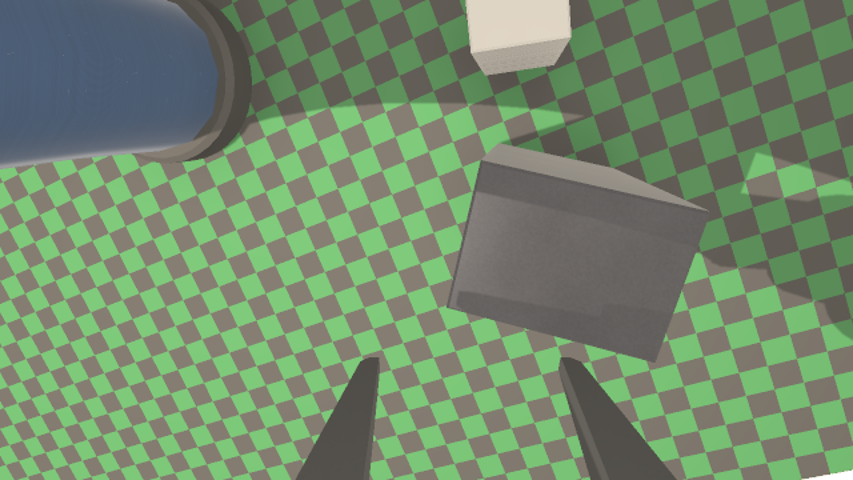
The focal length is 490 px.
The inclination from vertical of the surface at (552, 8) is 90 degrees.
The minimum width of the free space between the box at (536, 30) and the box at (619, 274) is 3.3 cm.
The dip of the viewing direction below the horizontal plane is 73 degrees.
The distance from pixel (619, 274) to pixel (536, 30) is 8.5 cm.
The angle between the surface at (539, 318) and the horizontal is 0 degrees.
